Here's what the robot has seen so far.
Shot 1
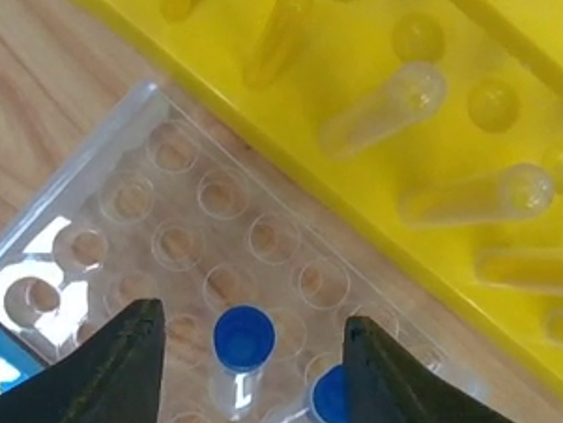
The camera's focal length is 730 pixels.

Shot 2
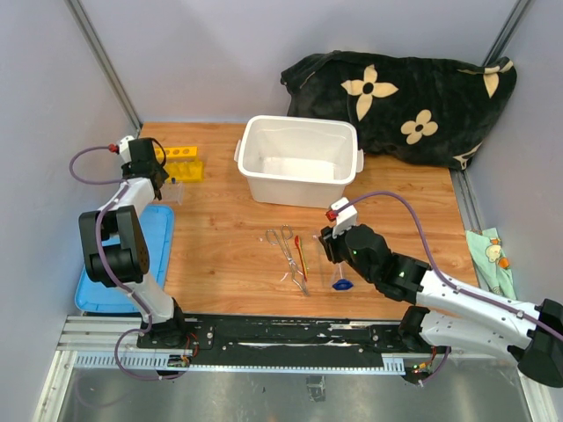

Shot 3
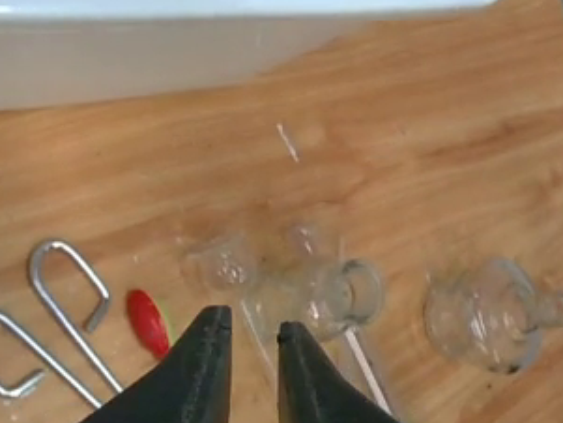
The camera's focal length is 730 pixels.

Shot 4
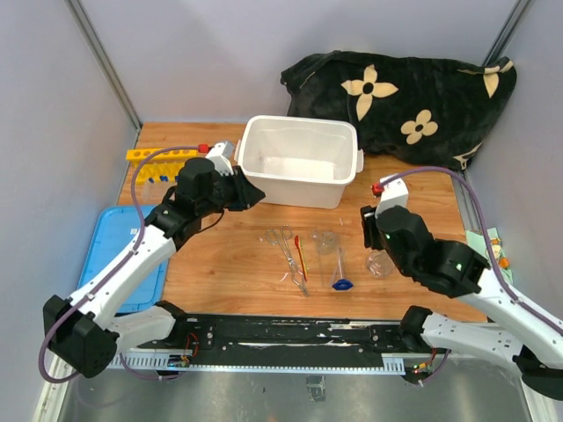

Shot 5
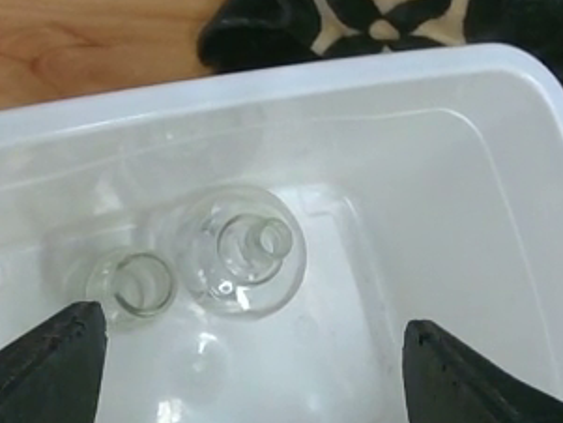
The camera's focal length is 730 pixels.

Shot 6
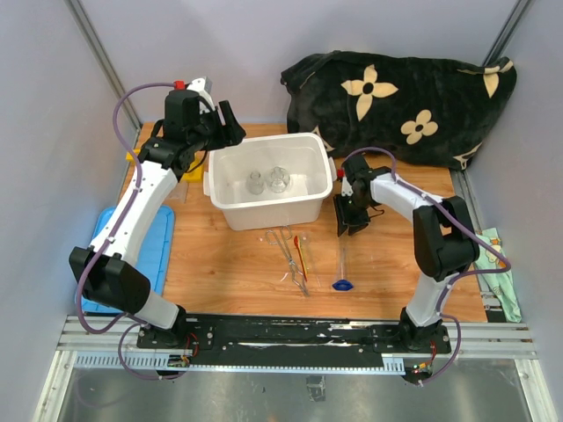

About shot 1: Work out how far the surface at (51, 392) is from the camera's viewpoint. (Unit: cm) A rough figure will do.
10 cm
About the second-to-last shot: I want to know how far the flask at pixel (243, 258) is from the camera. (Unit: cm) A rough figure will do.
40 cm
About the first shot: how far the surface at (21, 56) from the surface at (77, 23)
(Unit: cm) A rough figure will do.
2 cm
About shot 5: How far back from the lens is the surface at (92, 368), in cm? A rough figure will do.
14 cm
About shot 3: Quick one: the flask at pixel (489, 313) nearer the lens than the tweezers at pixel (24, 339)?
nope
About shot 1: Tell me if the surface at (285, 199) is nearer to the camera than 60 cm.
yep
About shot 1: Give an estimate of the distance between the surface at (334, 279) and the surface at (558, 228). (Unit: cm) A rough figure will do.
7 cm
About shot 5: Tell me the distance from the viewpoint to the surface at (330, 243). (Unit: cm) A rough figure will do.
50 cm
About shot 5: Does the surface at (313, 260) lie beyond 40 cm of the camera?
yep
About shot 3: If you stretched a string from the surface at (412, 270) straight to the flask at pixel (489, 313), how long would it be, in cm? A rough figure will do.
6 cm
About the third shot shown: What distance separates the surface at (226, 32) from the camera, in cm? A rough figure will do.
30 cm
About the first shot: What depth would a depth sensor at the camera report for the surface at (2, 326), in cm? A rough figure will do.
22 cm
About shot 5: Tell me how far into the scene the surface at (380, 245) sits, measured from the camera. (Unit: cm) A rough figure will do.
50 cm
